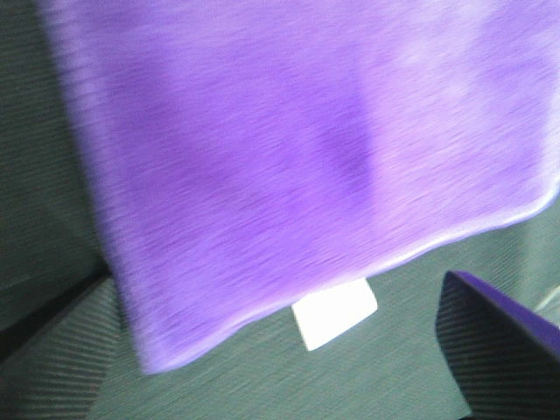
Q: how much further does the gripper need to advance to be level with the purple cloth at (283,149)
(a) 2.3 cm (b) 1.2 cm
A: a
